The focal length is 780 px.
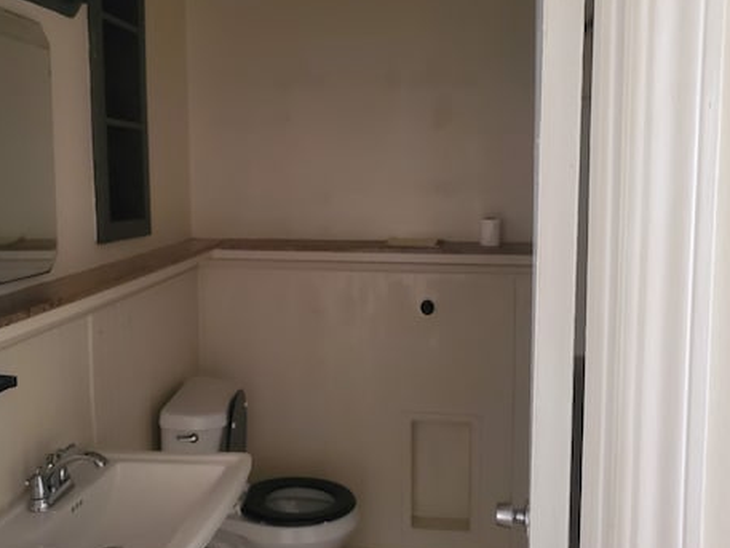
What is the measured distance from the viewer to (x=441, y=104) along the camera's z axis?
9.57 ft

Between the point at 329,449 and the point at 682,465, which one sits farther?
the point at 329,449

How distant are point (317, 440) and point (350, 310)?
0.51m

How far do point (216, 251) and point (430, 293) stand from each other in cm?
79

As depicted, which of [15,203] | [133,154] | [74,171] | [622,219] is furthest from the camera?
[133,154]

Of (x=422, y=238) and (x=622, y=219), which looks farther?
(x=422, y=238)

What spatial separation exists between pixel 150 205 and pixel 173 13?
763mm

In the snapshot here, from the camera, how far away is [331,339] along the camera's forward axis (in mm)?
2853

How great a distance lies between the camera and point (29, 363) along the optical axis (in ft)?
5.34

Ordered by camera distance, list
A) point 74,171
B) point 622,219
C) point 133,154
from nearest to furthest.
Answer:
point 622,219 → point 74,171 → point 133,154

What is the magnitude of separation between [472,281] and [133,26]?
4.63 ft

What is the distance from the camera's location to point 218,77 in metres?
3.02

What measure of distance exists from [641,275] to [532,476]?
28 centimetres

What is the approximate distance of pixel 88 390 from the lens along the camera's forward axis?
6.30 feet

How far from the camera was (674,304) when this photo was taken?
690 millimetres

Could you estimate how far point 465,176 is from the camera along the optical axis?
9.62 feet

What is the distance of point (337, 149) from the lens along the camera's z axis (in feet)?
9.80

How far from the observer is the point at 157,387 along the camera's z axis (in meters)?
2.44

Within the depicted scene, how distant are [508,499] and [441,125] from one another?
1378 mm

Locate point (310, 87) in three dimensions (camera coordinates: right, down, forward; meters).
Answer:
(-0.21, -0.72, 2.98)

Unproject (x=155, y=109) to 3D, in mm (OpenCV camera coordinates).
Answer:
(-738, -581, 2708)

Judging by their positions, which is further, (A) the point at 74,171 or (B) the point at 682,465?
(A) the point at 74,171

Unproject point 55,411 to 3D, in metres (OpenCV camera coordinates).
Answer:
(-0.70, 0.31, 1.74)
